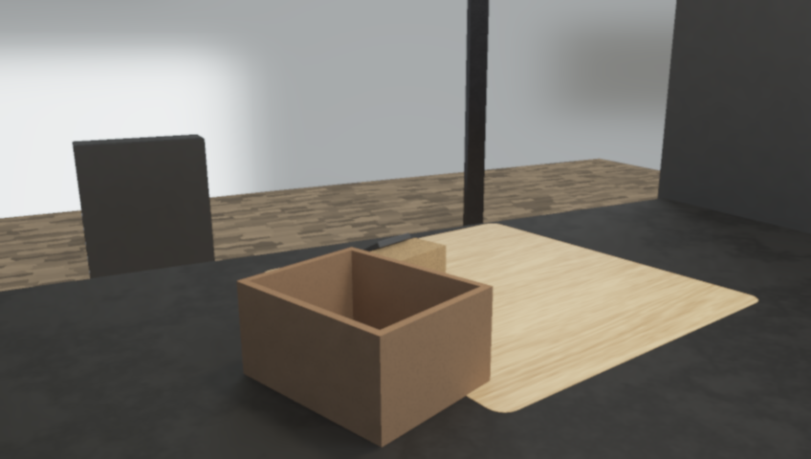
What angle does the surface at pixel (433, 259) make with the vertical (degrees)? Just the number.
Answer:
0
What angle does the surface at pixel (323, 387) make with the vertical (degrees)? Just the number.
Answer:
0
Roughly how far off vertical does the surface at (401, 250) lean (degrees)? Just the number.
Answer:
90
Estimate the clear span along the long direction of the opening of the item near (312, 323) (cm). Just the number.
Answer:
12.7
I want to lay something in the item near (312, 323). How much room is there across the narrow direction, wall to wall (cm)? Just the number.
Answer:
9.8
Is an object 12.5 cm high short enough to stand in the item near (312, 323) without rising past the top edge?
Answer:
No.
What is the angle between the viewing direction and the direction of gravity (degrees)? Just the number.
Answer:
75
